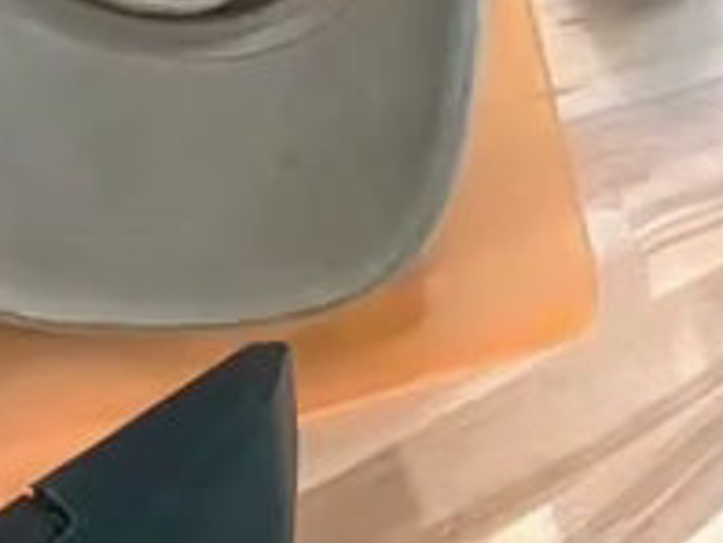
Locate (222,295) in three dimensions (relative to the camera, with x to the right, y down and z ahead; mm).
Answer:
(-37, 6, 348)

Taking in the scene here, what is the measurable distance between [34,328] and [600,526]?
0.218 meters

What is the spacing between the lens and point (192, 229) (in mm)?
347

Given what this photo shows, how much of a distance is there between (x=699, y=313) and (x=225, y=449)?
1.420 ft

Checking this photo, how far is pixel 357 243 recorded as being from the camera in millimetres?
338

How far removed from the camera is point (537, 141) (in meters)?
0.412

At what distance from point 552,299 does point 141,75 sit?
163 millimetres

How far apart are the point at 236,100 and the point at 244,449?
0.269 meters

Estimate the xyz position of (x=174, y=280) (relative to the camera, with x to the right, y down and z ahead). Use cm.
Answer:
(-4.9, 0.2, 34.5)

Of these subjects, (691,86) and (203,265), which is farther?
(691,86)

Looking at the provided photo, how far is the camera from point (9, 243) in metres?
0.318

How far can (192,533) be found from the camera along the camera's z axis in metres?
0.081

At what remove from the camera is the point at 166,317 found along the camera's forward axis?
34.4cm

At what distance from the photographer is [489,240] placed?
41.4 cm

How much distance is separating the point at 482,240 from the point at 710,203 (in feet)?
0.486

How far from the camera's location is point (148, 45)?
34.2cm

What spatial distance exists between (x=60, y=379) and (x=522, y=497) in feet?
0.541

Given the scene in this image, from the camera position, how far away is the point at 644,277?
0.475m

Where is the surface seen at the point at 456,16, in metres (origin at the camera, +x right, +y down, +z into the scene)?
(0.026, -0.069, 0.322)

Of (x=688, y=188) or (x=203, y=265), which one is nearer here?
(x=203, y=265)
